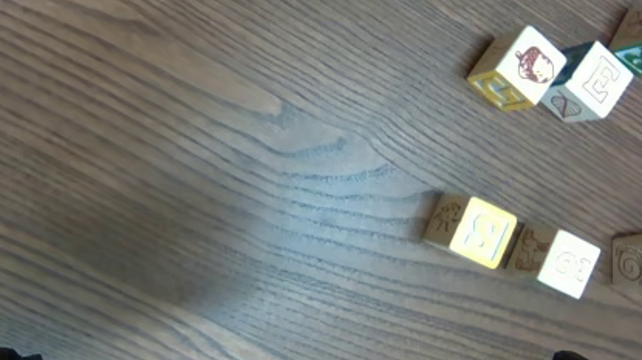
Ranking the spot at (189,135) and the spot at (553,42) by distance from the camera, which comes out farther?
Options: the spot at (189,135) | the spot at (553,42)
the spot at (553,42)
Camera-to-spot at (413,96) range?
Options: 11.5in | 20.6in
11.5in
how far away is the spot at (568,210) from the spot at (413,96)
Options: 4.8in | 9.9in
4.8in
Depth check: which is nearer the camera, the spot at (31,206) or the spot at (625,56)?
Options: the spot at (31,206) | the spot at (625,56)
the spot at (31,206)
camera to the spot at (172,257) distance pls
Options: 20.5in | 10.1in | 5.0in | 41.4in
10.1in
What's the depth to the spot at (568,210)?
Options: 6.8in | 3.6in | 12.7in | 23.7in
12.7in
